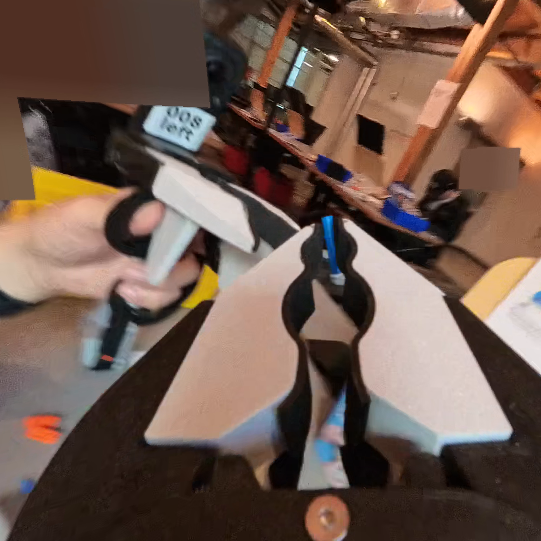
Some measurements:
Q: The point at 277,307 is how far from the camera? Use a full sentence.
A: The camera sees the point at 277,307 at a depth of 94 mm.
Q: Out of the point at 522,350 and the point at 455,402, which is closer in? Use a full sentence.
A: Weighing the point at 522,350 against the point at 455,402 for camera distance, the nearer is the point at 455,402.
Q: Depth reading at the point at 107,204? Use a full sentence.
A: From where the picture was taken, the point at 107,204 is about 242 mm away.
